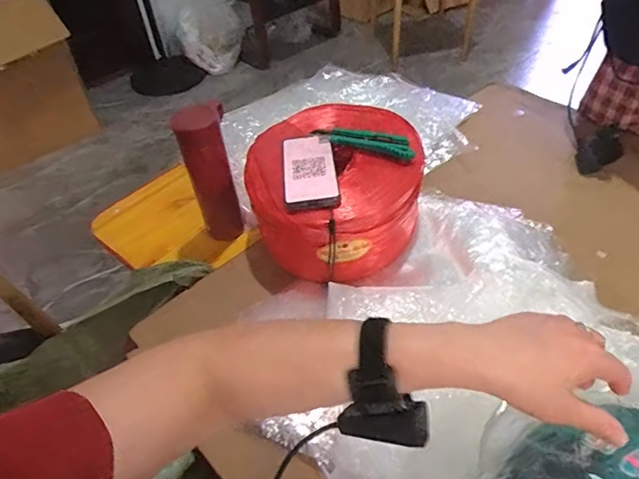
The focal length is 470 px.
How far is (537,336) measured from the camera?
0.342 meters

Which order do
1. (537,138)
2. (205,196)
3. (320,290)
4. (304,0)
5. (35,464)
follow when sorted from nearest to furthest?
(35,464) < (320,290) < (205,196) < (537,138) < (304,0)

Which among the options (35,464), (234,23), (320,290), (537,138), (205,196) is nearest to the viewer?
(35,464)

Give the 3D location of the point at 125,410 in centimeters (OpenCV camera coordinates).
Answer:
(-13.2, 11.7, 32.0)

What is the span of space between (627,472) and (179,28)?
7.839 ft

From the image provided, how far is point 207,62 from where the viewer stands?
8.312ft

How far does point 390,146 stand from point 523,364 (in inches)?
16.88

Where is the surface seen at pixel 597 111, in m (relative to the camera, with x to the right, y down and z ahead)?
(0.566, -0.261, 0.956)

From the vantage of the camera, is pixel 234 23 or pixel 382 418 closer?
pixel 382 418

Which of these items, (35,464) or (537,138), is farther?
(537,138)

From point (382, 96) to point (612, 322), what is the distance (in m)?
0.619

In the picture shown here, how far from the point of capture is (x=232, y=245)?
2.581 ft

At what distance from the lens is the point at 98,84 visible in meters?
2.333

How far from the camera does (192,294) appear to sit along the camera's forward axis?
709mm

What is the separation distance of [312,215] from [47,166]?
73.79 inches

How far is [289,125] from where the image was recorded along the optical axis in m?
0.787

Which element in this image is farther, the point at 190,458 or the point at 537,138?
the point at 537,138

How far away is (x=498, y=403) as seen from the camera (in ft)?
1.609

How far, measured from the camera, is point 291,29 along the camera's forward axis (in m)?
2.732

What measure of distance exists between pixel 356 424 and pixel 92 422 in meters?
0.195

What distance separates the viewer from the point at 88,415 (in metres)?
0.288

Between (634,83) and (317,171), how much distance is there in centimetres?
63.5

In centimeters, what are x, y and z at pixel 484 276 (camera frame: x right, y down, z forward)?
(21.8, 4.9, 61.9)
